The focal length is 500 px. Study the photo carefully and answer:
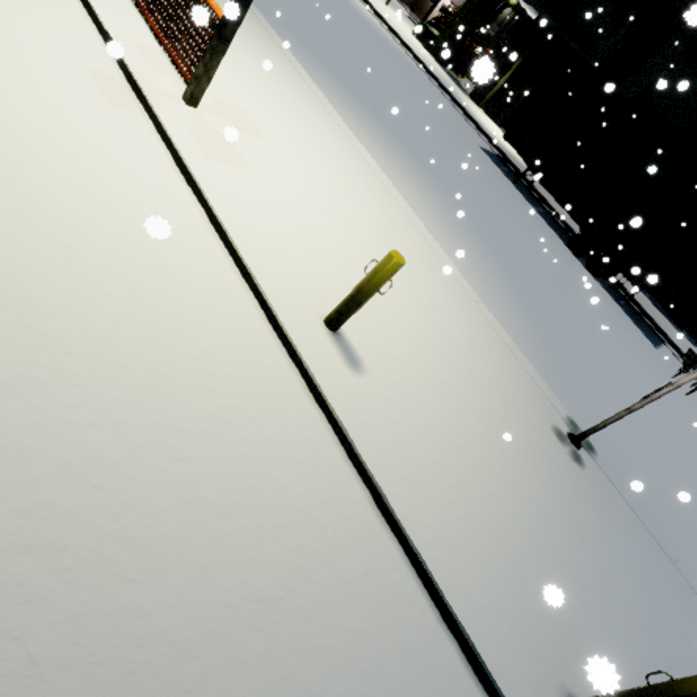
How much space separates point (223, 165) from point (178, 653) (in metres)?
5.48

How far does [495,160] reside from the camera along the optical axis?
22.6 m

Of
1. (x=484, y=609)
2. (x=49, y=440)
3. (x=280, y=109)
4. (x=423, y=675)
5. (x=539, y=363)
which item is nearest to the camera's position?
(x=49, y=440)

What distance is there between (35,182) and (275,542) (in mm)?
3776

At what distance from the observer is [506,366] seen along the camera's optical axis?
835 centimetres

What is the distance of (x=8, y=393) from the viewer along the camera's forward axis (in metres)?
3.16

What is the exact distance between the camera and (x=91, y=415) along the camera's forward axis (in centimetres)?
343

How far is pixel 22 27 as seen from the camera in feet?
18.7

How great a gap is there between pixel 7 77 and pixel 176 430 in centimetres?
425

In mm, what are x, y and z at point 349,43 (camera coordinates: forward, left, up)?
(18193, 11, 11145)

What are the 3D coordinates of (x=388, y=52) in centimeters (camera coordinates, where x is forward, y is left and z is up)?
(2253, -175, 1332)

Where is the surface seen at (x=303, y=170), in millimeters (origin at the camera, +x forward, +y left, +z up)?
(7966, 732, 2855)

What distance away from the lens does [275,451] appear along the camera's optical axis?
14.2ft

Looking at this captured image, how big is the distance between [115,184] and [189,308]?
1655mm

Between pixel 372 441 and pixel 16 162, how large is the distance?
166 inches

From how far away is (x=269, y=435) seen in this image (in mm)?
4381

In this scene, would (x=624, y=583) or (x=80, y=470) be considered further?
(x=624, y=583)

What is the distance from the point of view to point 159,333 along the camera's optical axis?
426cm

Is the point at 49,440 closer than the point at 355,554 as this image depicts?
Yes

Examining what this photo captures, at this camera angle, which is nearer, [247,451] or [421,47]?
[247,451]

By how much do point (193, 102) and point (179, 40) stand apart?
123cm

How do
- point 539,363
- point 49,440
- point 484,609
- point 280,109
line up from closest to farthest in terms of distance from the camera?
1. point 49,440
2. point 484,609
3. point 280,109
4. point 539,363

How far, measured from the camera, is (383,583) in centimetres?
423
